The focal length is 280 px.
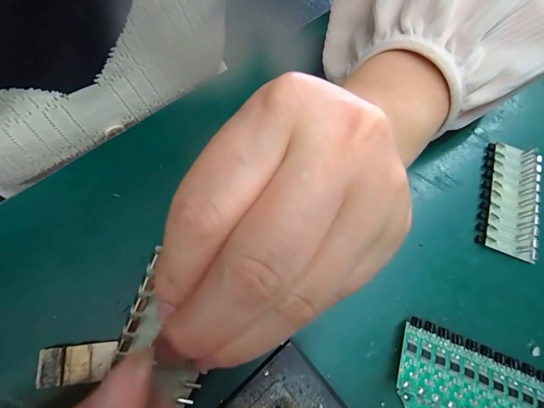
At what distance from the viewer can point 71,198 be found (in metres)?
0.19

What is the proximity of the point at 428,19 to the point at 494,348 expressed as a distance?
18.0 centimetres

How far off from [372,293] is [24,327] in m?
0.20

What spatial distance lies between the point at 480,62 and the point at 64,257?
259 millimetres

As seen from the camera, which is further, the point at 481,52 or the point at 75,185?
the point at 75,185

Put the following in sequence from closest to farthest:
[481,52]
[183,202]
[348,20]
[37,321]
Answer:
[183,202], [481,52], [37,321], [348,20]

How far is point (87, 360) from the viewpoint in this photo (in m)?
0.15

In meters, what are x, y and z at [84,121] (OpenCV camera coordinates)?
(-0.137, -0.061, 0.212)

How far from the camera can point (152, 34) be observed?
0.648 feet

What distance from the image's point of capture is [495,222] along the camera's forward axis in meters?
0.18

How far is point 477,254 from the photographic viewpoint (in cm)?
17.8

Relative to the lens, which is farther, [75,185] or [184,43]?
[184,43]

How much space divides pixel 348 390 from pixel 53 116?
0.25 meters

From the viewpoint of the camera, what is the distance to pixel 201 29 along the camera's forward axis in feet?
0.71

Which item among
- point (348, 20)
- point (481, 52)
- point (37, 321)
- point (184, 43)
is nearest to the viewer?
point (481, 52)

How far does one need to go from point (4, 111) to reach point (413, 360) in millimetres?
281

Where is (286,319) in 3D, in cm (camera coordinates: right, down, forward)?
(0.4, 3.2, 8.0)

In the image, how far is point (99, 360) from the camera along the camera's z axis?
0.15m

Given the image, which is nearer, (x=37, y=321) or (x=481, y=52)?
(x=481, y=52)

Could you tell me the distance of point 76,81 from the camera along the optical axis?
0.19 m

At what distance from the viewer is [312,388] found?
5.64 inches

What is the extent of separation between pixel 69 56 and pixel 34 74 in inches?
0.90

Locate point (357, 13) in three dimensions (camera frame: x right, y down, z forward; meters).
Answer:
(0.057, -0.125, 0.181)
